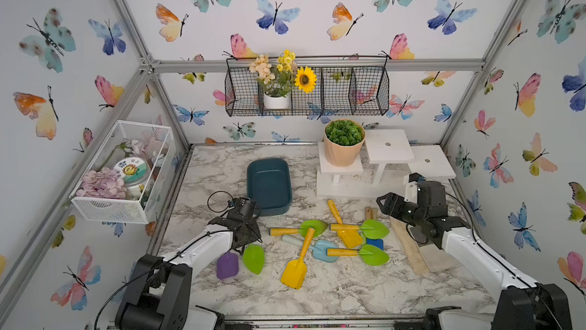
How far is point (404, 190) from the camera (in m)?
0.795
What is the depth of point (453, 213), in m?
1.014
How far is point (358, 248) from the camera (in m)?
0.922
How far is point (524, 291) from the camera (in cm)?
44.1
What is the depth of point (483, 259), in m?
0.508
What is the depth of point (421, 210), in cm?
71.4
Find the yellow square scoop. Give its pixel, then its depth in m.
(351, 238), 0.939 m
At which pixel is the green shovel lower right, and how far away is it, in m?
(372, 254), 0.889 m
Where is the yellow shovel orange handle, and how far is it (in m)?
(293, 275), 0.868 m
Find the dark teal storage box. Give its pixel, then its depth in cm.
(271, 176), 110.6 cm
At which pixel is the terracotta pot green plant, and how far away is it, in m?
(343, 138), 0.856 m
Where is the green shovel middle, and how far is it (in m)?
(320, 227), 0.962 m
